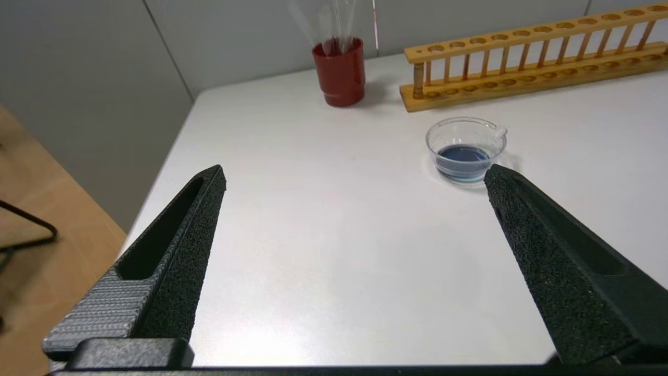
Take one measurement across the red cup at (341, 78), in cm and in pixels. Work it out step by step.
Actual size ≈ 8.5 cm
Endpoints: (338, 53), (346, 105)
Size in pixels = √((346 - 338)² + (105 - 53)²) = 53 px
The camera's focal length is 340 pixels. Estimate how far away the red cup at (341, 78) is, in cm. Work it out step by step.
Distance from the camera = focal length × actual size / size in pixels = 340 × 8.5 / 53 = 54.5 cm
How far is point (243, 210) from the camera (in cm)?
42.1
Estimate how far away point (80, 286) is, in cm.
132.2
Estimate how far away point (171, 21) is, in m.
0.625
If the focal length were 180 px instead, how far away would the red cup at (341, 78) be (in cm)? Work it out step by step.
Distance from the camera = focal length × actual size / size in pixels = 180 × 8.5 / 53 = 28.9 cm
